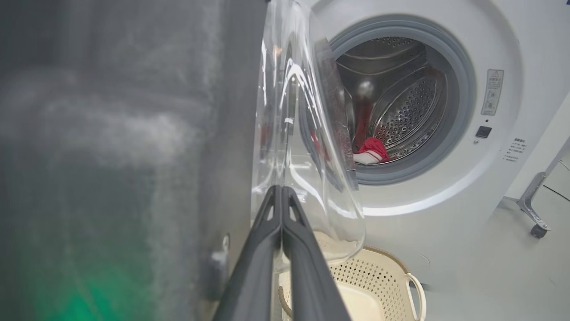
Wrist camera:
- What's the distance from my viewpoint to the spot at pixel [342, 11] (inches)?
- 13.7 in
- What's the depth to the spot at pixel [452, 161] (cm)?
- 42.0 cm
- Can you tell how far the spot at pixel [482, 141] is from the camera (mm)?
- 389 mm
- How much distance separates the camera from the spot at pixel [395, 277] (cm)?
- 48.8 cm
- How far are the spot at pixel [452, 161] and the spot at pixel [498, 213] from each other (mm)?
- 839 mm
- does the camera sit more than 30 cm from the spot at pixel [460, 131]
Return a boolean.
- true
